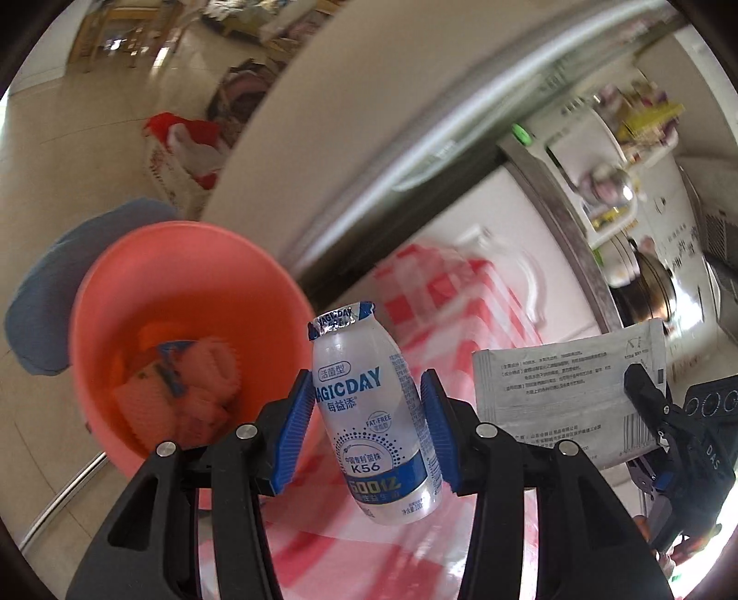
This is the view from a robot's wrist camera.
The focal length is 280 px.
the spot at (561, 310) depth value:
53 centimeters
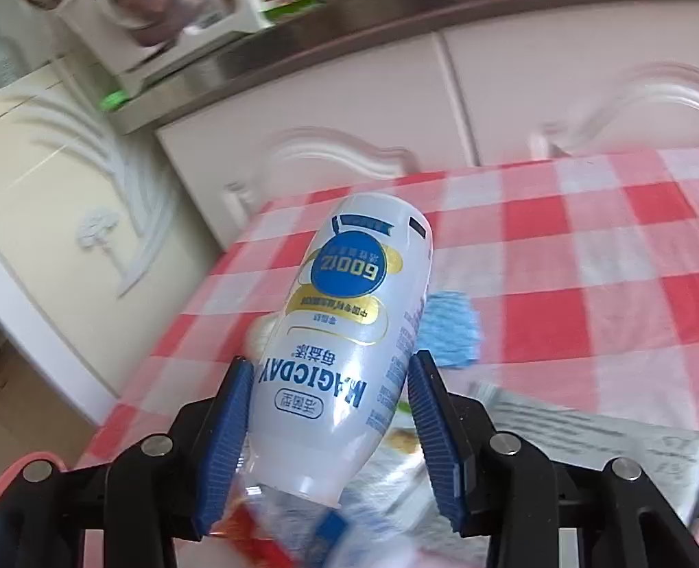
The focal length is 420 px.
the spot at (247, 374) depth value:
11 centimeters
